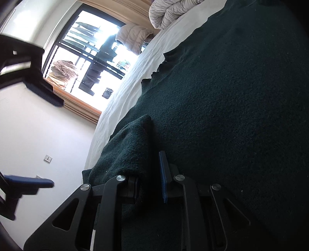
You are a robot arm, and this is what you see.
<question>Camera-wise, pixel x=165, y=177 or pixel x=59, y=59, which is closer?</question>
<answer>pixel x=165, y=177</answer>
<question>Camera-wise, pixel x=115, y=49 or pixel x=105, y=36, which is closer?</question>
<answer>pixel x=105, y=36</answer>
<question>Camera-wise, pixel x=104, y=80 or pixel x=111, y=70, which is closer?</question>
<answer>pixel x=111, y=70</answer>
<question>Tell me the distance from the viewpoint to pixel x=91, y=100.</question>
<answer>3.14 m</answer>
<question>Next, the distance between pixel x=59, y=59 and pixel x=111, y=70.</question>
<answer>1.71 m</answer>
